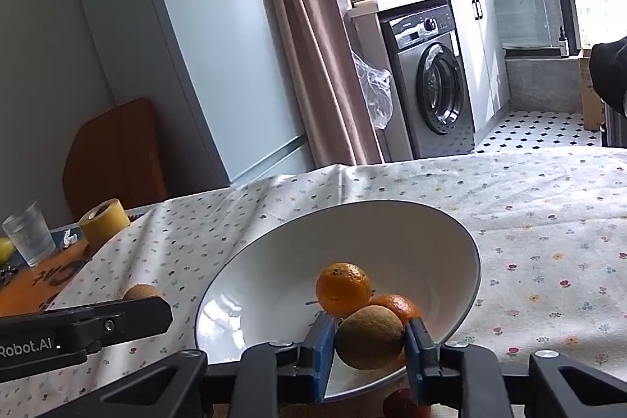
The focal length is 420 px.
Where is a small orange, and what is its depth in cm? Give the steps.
Pixel: (343, 286)
Opposite edges: (319, 302), (366, 274)
Size in the image = √((366 - 319)² + (302 - 274)²) = 55 px
True size ≈ 3.9 cm
Distance = focal length × true size / size in the image = 420 × 3.9 / 55 = 29.8 cm
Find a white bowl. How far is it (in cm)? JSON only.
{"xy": [415, 251], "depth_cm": 32.4}
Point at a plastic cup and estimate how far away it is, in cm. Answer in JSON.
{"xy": [24, 228], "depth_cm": 56.1}
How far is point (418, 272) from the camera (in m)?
0.308
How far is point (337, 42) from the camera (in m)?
1.242
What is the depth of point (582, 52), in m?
2.057
